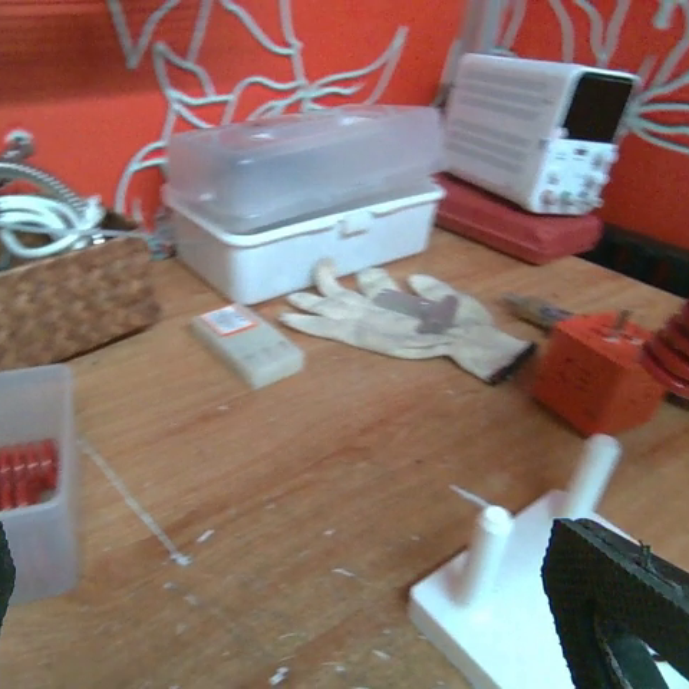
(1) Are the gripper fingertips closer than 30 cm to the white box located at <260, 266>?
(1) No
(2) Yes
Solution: 1
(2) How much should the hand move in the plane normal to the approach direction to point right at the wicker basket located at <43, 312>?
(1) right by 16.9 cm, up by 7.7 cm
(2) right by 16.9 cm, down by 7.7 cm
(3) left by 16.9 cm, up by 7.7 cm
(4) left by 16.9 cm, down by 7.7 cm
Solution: 4
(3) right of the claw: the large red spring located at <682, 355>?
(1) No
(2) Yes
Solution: 2
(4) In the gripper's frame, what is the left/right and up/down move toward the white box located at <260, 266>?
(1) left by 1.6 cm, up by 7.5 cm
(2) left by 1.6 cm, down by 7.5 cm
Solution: 2
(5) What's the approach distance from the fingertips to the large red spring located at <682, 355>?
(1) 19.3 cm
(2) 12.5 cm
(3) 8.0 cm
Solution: 2
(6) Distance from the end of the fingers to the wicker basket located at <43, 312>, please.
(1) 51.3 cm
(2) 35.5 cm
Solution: 2
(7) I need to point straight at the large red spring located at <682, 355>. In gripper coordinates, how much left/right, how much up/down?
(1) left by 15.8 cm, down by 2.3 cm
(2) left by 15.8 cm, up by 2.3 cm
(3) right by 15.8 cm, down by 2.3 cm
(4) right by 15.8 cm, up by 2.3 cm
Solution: 3
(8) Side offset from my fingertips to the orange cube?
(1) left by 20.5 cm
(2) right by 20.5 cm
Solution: 2
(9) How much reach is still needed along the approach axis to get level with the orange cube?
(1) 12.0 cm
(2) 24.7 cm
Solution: 2
